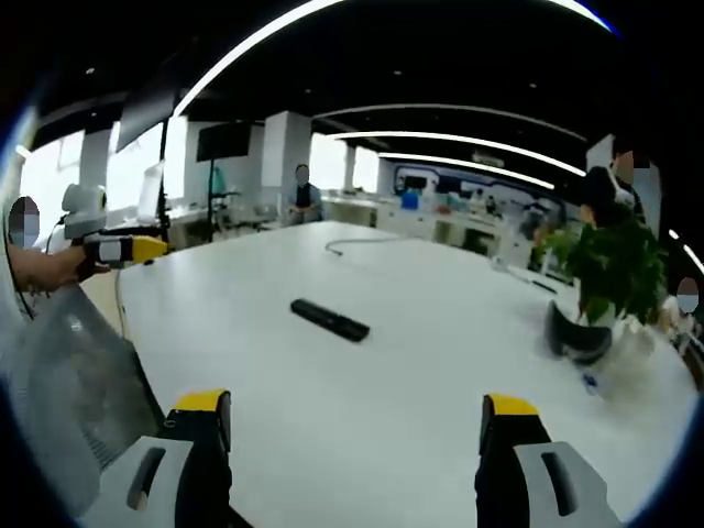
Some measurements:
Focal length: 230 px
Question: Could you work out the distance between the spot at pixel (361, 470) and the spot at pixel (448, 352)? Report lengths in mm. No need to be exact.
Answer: 232

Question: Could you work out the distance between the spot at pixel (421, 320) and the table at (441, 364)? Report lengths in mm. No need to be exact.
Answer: 121

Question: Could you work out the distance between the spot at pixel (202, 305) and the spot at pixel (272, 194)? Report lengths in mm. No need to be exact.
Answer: 3812

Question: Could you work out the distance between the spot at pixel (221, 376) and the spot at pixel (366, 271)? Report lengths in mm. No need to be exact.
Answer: 469

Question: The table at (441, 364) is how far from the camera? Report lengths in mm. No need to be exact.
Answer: 308

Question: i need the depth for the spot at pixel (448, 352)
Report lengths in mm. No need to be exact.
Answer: 335

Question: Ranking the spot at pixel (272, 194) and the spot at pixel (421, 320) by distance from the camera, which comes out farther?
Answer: spot at pixel (272, 194)

